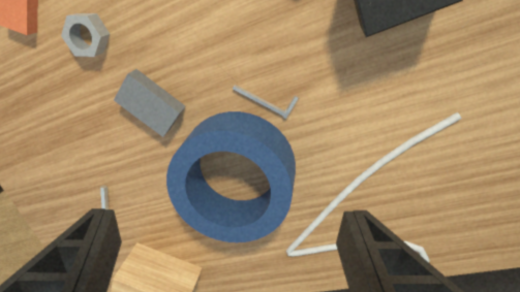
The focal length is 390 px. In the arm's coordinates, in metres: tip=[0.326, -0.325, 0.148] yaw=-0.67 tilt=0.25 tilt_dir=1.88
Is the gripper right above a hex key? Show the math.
Hex key: pixel (267, 103)
Spot straight below the gripper: (293, 49)
Error right in the image ~ -0.018 m
Error up in the image ~ -0.045 m
Image right, in the arm's axes = (cos(yaw), sin(yaw)) = (cos(-0.67), sin(-0.67)) = (0.784, -0.621)
Image up, in the arm's axes = (-sin(yaw), cos(yaw)) = (0.621, 0.784)
Move = error right * image right + error up * image up = -0.018 * (0.784, -0.621) + (-0.045) * (0.621, 0.784) = (-0.042, -0.024) m
Goal = tip + move = (0.326, -0.325) + (-0.042, -0.024) = (0.284, -0.349) m
Distance to move = sqrt((-0.042)**2 + (-0.024)**2) = 0.048 m
Lined up (within 0.02 m)? 0.048 >= 0.02, so no
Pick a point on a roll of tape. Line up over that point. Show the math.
Roll of tape: pixel (221, 208)
Spot straight below the gripper: (293, 49)
Error right in the image ~ -0.055 m
Error up in the image ~ -0.147 m
Image right, in the arm's axes = (cos(yaw), sin(yaw)) = (cos(-0.67), sin(-0.67)) = (0.784, -0.621)
Image up, in the arm's axes = (-sin(yaw), cos(yaw)) = (0.621, 0.784)
Move = error right * image right + error up * image up = -0.055 * (0.784, -0.621) + (-0.147) * (0.621, 0.784) = (-0.134, -0.081) m
Goal = tip + move = (0.326, -0.325) + (-0.134, -0.081) = (0.192, -0.406) m
Distance to move = sqrt((-0.134)**2 + (-0.081)**2) = 0.157 m
Already lined up (within 0.02 m)? 0.157 >= 0.02, so no
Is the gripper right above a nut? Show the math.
Nut: pixel (77, 38)
Spot straight below the gripper: (293, 49)
Error right in the image ~ -0.186 m
Error up in the image ~ 0.003 m
Image right, in the arm's axes = (cos(yaw), sin(yaw)) = (cos(-0.67), sin(-0.67)) = (0.784, -0.621)
Image up, in the arm's axes = (-sin(yaw), cos(yaw)) = (0.621, 0.784)
Move = error right * image right + error up * image up = -0.186 * (0.784, -0.621) + 0.003 * (0.621, 0.784) = (-0.144, 0.118) m
Goal = tip + move = (0.326, -0.325) + (-0.144, 0.118) = (0.182, -0.207) m
Distance to move = sqrt((-0.144)**2 + 0.118**2) = 0.186 m
Lined up (within 0.02 m)? 0.186 >= 0.02, so no
